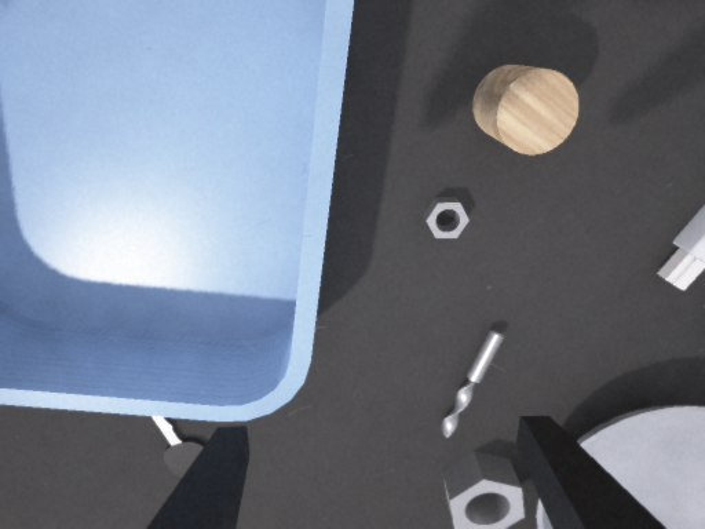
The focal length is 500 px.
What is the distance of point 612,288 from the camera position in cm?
24.1

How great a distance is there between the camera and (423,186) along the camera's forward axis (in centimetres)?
21.7

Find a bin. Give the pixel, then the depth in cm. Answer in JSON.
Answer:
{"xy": [164, 200], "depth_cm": 21.3}

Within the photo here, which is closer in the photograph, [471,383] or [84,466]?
[471,383]

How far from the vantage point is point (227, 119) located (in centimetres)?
20.0

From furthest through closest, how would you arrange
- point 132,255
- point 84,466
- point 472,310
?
point 84,466, point 472,310, point 132,255

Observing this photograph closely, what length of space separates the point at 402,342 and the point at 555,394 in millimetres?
90

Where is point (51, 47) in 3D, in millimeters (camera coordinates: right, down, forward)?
(-112, -81, 187)

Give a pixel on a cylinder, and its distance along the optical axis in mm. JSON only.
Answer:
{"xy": [526, 108], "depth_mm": 172}

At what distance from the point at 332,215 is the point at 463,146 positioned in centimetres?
6.3

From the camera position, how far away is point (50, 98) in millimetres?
194

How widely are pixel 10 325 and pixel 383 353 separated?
0.561ft

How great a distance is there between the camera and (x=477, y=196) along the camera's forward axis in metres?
0.220

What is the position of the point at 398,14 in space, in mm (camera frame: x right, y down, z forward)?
(17, -94, 189)

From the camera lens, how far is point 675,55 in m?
0.199

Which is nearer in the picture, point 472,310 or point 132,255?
point 132,255

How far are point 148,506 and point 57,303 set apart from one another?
135 mm

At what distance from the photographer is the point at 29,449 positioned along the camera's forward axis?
269mm

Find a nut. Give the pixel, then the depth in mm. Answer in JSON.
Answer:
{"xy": [450, 227], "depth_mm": 220}

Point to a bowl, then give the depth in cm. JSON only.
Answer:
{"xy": [654, 462], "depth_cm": 28.3}

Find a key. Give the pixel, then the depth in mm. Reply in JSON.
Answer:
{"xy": [178, 448], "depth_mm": 267}

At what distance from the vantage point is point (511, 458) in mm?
283
